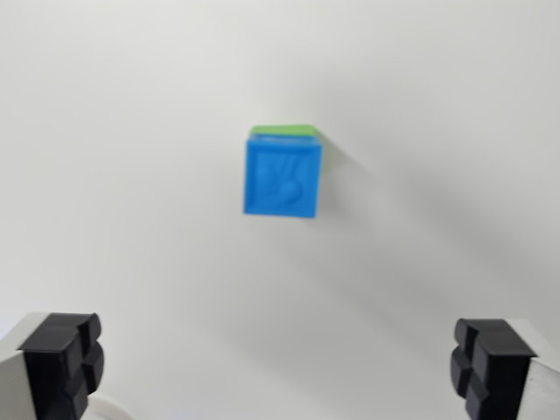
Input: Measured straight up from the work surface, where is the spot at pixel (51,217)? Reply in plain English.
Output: It's 0.0 inches up.
